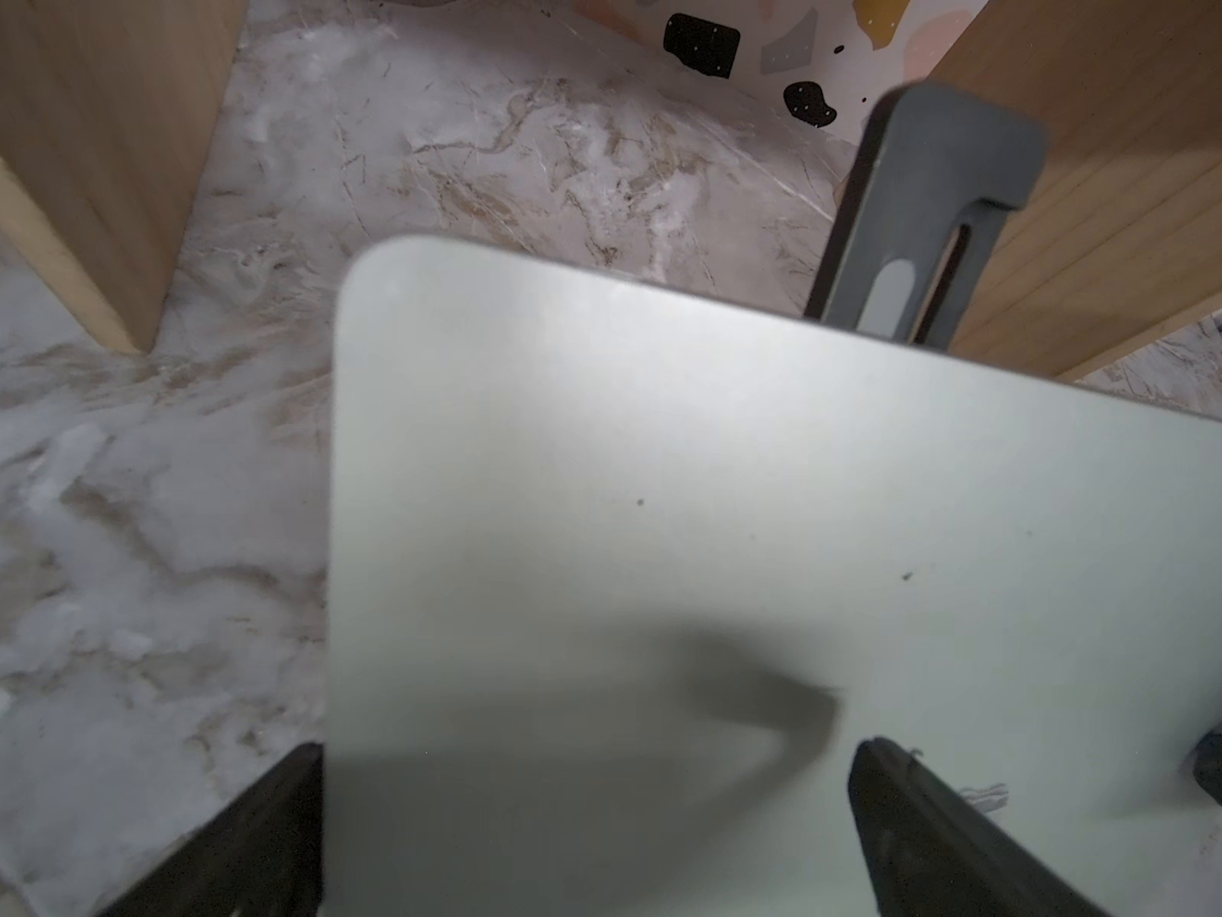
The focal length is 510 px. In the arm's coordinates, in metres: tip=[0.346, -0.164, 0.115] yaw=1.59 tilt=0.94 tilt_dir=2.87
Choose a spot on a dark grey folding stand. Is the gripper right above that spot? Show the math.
Dark grey folding stand: pixel (927, 206)
Where the gripper would land: (496, 748)
Error right in the image: about 0.030 m
Error up in the image: about 0.077 m
Image right, in the arm's axes = (cos(yaw), sin(yaw)) = (cos(1.59), sin(1.59)) = (-0.019, 1.000)
Image up, in the arm's axes = (-sin(yaw), cos(yaw)) = (-1.000, -0.019)
Move = error right * image right + error up * image up = 0.030 * (-0.019, 1.000) + 0.077 * (-1.000, -0.019) = (-0.078, 0.029) m
New position = tip + move = (0.346, -0.164) + (-0.078, 0.029) = (0.268, -0.135) m
Length of the move = sqrt((-0.078)^2 + 0.029^2) = 0.083 m
Lined up (within 0.02 m)? 0.083 >= 0.02, so no
